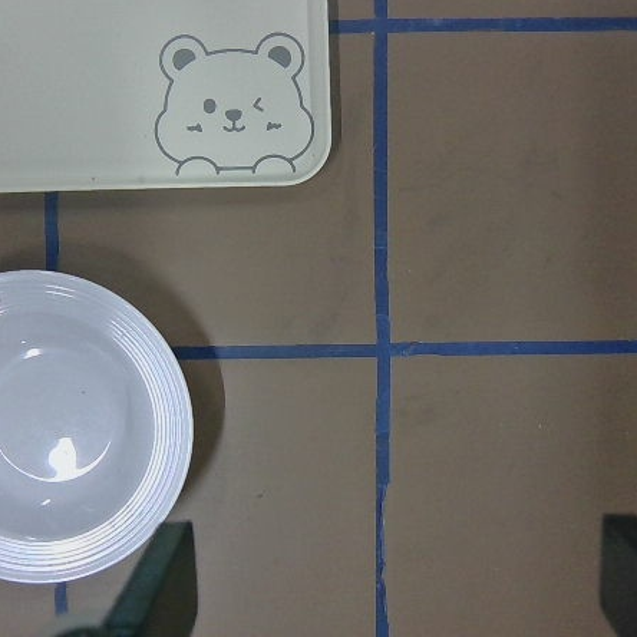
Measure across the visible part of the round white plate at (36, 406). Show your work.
Physical size ~ 22.3 cm
Opposite edges: (37, 271), (37, 581)
Size in the image = 581 - 271 = 310 px
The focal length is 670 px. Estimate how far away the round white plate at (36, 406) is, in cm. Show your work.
Distance = focal length * physical size / size in the image = 670 * 22.3 / 310 = 48.2 cm
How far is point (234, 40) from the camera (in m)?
0.487
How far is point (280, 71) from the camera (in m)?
0.488
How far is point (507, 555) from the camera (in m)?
0.507
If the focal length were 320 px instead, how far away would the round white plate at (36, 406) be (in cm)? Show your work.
Distance = focal length * physical size / size in the image = 320 * 22.3 / 310 = 23.0 cm
